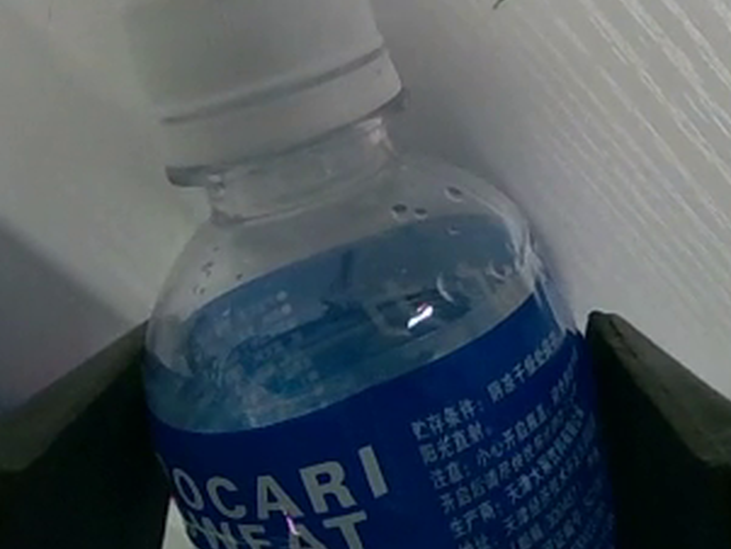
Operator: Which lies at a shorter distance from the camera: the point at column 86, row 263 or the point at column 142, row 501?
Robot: The closer one is the point at column 142, row 501.
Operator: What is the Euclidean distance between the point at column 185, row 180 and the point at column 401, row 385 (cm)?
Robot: Close to 4 cm.
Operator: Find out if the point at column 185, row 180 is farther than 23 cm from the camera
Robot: No.
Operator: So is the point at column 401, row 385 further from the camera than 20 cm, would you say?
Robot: No.
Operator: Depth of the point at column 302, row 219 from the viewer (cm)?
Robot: The depth is 12 cm.
